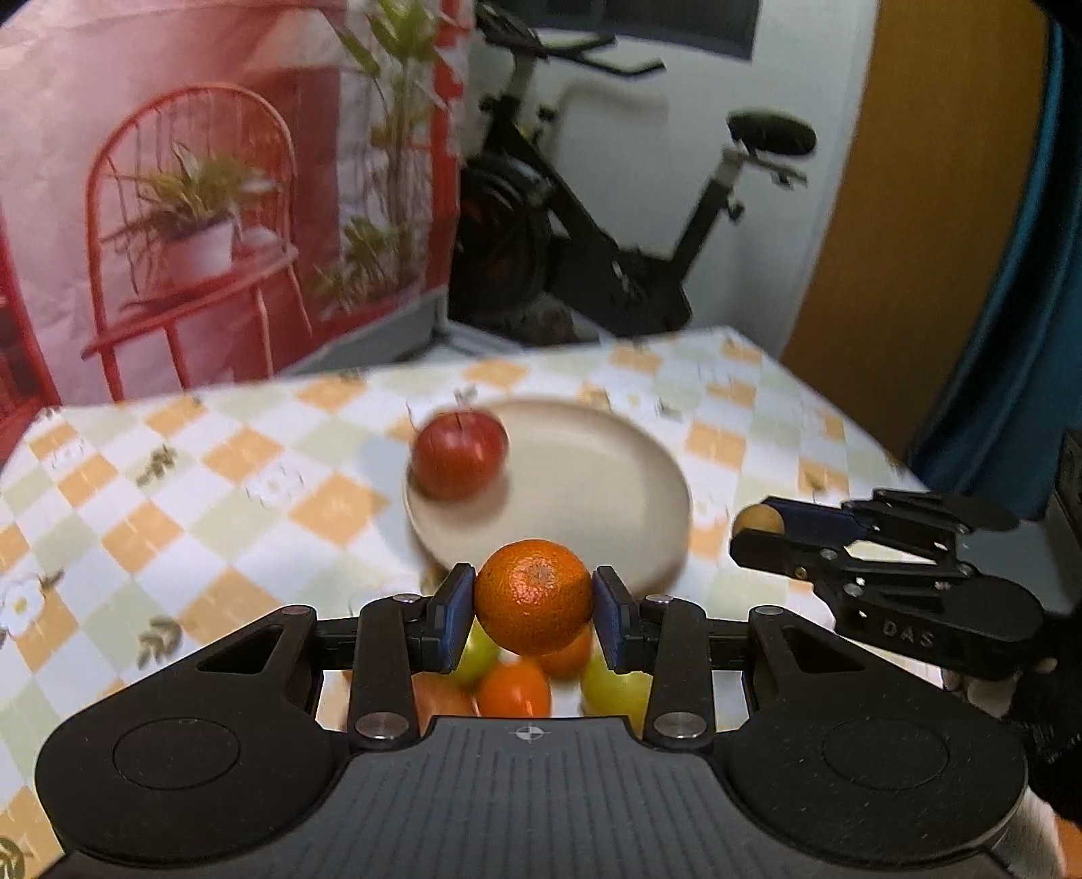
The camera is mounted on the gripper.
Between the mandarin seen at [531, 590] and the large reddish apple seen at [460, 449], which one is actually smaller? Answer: the mandarin
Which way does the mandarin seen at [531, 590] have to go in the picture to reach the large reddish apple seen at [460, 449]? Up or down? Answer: up
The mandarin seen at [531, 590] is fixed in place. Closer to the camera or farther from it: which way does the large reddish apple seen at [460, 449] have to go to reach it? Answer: closer
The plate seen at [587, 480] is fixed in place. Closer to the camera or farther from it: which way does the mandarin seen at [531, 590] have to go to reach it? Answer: farther
